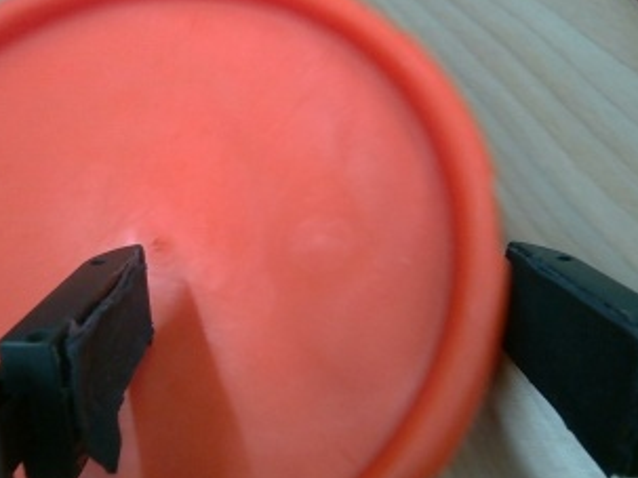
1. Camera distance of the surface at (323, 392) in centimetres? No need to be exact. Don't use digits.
nine centimetres
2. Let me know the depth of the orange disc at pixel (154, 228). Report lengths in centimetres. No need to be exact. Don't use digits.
ten centimetres
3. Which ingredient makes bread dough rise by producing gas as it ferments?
Yeast
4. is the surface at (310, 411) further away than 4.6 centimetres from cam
yes
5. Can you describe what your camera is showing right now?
A close-up, slightly blurry view shows a round orange-red object with a raised rim on a pale wood-grain surface, with two dark gripper fingers at the left and right edges.
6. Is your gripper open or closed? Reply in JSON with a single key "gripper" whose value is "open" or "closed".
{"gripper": "open"}
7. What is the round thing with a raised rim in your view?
An orange-red plastic disc or lid
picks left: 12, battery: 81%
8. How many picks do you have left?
12 picks
